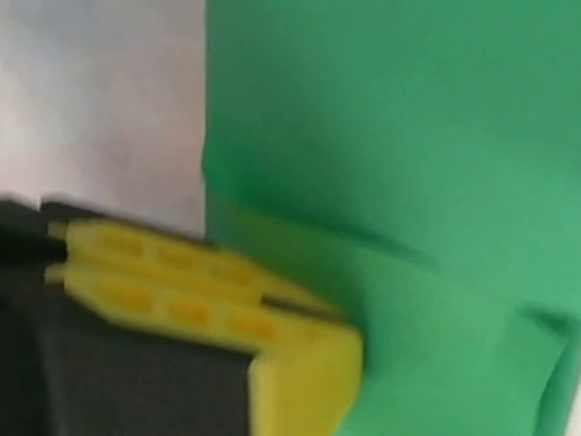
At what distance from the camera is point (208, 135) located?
187 millimetres

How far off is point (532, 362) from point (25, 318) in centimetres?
8.6

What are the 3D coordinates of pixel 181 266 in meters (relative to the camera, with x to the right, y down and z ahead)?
(-0.023, 0.010, 0.171)

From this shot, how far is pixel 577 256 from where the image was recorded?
0.131 m

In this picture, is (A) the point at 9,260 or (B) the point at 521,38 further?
(A) the point at 9,260

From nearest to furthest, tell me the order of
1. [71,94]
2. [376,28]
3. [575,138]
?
[575,138] → [376,28] → [71,94]

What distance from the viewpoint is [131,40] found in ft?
0.645

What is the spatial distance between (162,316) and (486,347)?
0.195ft

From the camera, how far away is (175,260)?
0.566ft

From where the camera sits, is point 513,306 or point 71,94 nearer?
point 513,306

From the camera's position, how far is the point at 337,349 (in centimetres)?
15.8

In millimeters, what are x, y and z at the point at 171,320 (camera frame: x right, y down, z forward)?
(-20, 18, 140)

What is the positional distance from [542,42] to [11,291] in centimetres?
9.4

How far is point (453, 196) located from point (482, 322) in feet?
0.079

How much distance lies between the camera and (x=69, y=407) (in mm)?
128

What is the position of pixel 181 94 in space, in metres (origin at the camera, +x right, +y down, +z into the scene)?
(-0.025, -0.028, 0.190)

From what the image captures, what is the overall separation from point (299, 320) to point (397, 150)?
0.038m

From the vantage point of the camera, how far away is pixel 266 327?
15.2 centimetres

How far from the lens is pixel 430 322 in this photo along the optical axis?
0.157 metres

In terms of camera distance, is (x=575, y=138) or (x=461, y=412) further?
(x=461, y=412)

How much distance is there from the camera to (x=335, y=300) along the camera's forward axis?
17.3 centimetres

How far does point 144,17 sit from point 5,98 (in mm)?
76

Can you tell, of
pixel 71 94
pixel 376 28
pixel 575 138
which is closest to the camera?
pixel 575 138
